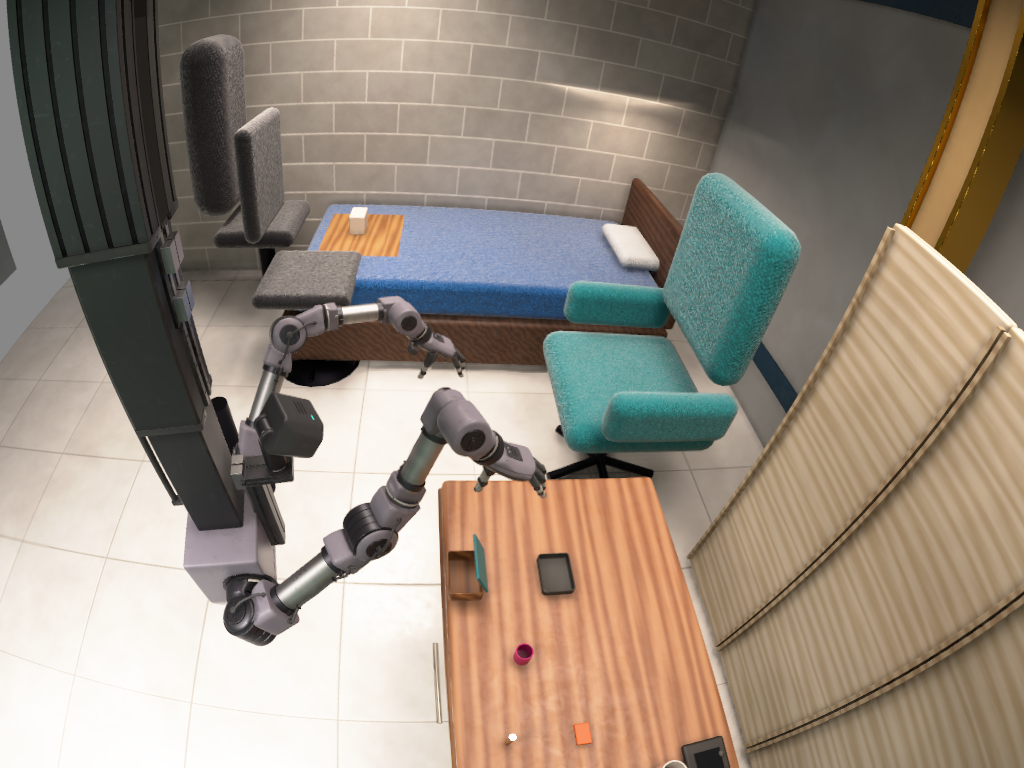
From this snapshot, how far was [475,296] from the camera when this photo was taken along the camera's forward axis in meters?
2.796

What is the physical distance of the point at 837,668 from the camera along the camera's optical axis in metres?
1.224

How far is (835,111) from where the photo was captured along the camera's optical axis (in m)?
2.141

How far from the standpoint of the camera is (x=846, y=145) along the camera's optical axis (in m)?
2.109

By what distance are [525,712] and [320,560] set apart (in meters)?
0.610

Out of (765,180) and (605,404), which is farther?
(765,180)

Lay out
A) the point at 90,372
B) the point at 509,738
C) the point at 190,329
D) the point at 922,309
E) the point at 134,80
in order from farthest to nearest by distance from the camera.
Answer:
1. the point at 90,372
2. the point at 922,309
3. the point at 509,738
4. the point at 190,329
5. the point at 134,80

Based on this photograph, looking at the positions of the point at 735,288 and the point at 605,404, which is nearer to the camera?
the point at 735,288

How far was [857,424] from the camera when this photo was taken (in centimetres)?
129.7

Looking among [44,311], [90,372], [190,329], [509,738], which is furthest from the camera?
[44,311]

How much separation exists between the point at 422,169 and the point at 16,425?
326.2cm

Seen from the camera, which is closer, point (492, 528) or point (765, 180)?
point (492, 528)

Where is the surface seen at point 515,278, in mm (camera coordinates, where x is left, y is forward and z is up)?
(-20, 2867, 595)

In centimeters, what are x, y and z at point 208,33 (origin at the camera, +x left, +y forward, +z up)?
(198.2, 240.8, 228.9)

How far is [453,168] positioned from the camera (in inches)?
132.61

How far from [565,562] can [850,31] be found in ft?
9.678

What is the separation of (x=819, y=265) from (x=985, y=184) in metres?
1.333

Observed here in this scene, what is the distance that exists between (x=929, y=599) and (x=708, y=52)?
347.8cm

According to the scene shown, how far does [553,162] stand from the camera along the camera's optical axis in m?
3.414

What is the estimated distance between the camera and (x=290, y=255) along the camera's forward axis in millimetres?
2726

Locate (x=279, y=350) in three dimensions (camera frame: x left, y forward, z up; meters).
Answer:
(0.580, 1.197, 0.084)

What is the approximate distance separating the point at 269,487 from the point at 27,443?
8.580 ft

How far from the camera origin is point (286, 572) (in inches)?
77.69
